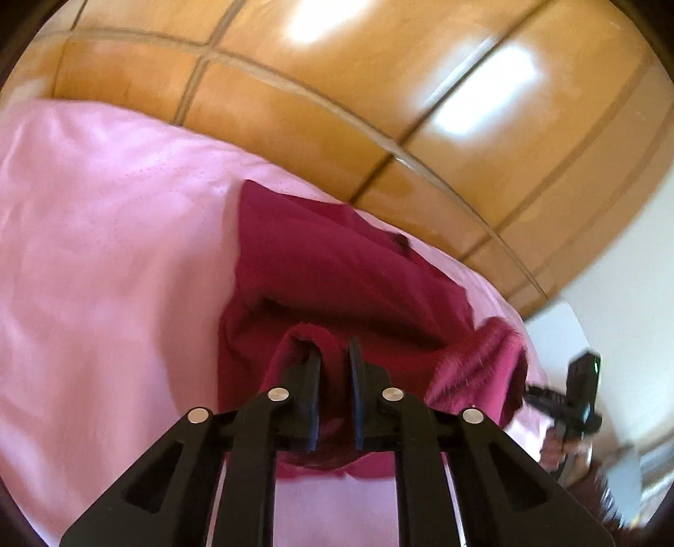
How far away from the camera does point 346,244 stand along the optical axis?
247mm

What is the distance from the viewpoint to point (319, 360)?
0.10m

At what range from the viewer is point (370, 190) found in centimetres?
48.1

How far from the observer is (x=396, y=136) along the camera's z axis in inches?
15.81

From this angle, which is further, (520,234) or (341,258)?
(520,234)

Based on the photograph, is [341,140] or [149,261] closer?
[149,261]

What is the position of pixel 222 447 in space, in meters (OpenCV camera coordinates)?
(-0.036, 0.051, 0.060)

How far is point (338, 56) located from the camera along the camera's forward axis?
0.29 metres

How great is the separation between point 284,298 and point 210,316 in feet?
0.19

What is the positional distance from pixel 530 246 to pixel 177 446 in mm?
854

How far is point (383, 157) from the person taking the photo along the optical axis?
43.2 cm

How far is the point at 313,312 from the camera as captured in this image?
0.669ft

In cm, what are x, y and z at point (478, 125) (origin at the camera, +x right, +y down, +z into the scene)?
(26.5, -29.2, 37.9)

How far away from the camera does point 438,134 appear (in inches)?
15.66

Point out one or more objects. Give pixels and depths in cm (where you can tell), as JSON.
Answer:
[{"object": "pink bedsheet", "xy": [105, 251]}, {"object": "glossy wooden headboard", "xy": [378, 84], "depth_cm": 32.8}, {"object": "dark red garment", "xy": [337, 269], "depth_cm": 22.3}]

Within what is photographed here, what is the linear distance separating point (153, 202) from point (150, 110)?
0.27 metres
